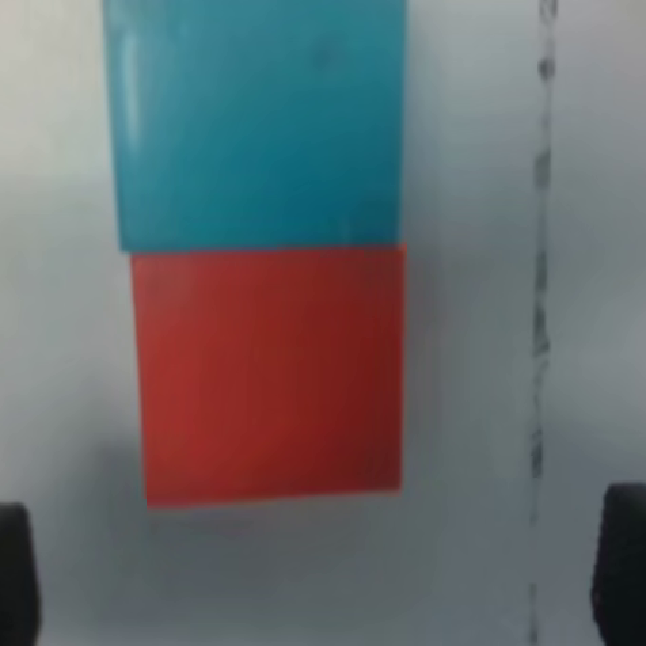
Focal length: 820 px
Can you tell me how I should move the hand, sideways, vertically and forward or back, to get to the red block at <308, 383> in inches? Answer in JSON. Count right and up and forward as positive.
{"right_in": 0.1, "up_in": 0.7, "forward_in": 0.6}
